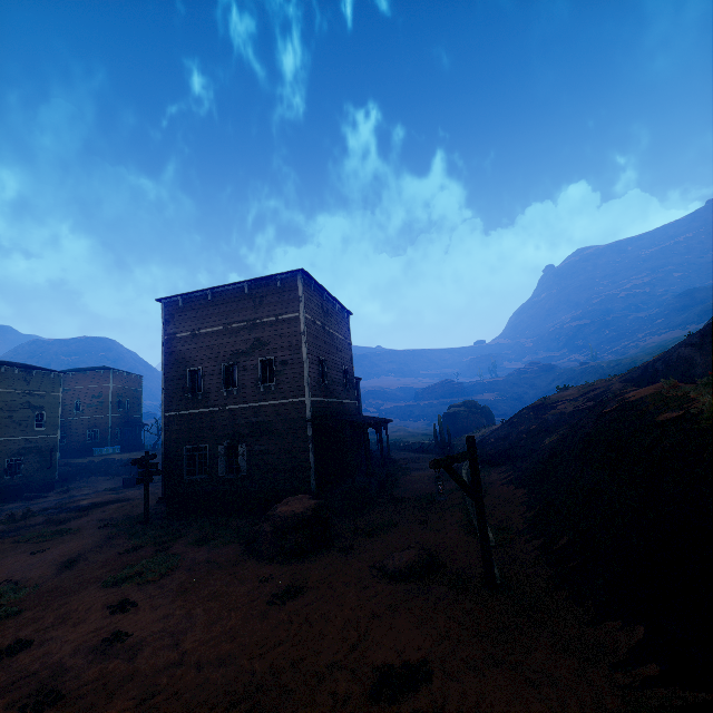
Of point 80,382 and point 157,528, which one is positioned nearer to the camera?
point 157,528

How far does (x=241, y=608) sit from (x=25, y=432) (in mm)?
35359

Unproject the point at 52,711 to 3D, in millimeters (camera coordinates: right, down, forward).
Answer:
(-4511, 5272, 5297)

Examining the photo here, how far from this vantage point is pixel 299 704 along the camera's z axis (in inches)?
196

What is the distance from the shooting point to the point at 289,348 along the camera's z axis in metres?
16.7

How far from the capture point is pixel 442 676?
504 centimetres

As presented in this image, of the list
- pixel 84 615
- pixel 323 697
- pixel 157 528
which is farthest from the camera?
pixel 157 528

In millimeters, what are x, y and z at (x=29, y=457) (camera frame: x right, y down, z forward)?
(-28777, 8873, 31375)

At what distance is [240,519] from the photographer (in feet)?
50.6

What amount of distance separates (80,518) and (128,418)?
118ft

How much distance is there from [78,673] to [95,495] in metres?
27.2

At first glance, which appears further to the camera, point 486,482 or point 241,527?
point 486,482

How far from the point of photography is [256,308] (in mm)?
17516

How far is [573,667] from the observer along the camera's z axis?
4984 mm

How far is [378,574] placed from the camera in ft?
28.7

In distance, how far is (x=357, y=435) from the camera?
22.9 meters

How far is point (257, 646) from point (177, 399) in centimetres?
1403

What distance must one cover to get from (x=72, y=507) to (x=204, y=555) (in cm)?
1779

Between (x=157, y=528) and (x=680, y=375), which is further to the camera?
(x=680, y=375)

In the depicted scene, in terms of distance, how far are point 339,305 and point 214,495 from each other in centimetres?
1271

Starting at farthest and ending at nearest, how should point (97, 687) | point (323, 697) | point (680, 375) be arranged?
point (680, 375), point (97, 687), point (323, 697)

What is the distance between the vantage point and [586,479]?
881cm

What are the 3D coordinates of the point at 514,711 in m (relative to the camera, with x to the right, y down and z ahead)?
(1.92, 4.32, 4.34)
